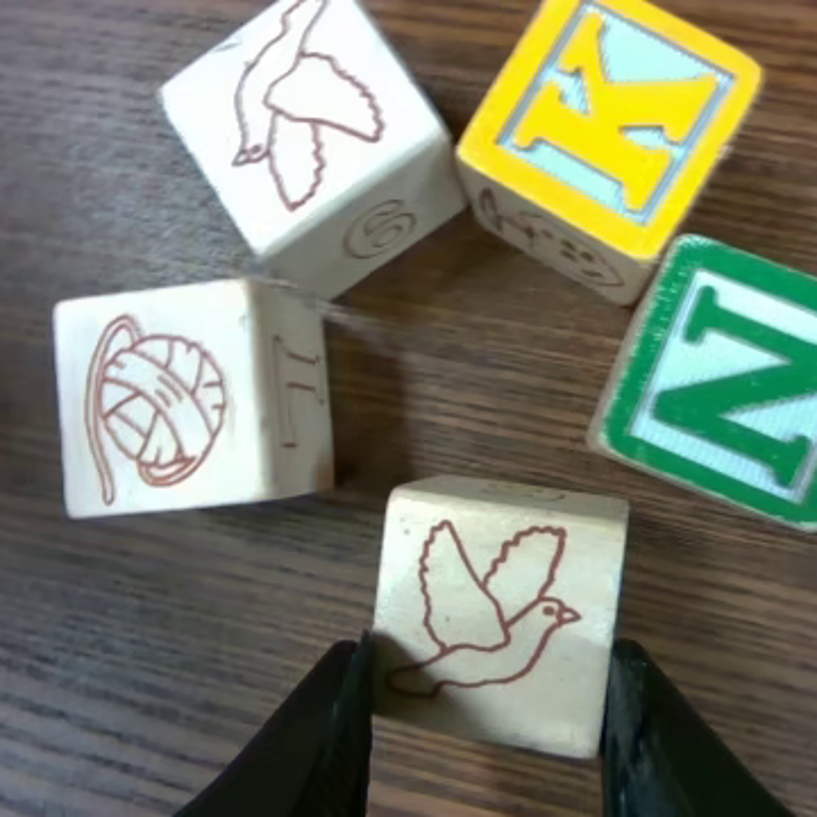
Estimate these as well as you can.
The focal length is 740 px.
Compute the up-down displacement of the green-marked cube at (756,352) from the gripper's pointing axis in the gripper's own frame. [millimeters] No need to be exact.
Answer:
up 40 millimeters
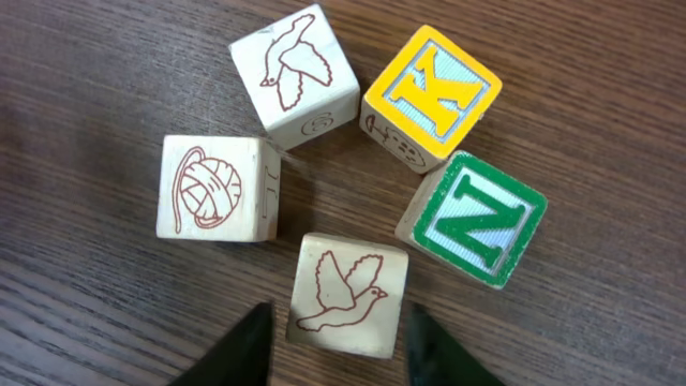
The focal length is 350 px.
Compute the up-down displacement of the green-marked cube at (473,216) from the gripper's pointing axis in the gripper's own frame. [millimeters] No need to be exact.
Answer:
up 25 millimeters
